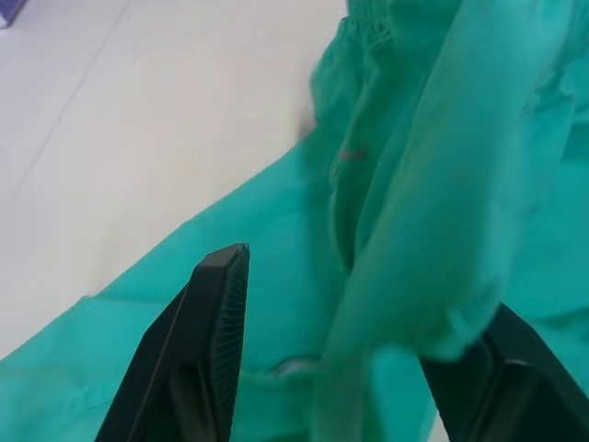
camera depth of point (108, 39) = 351 millimetres
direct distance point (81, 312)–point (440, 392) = 175 millimetres
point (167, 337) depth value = 65 millimetres
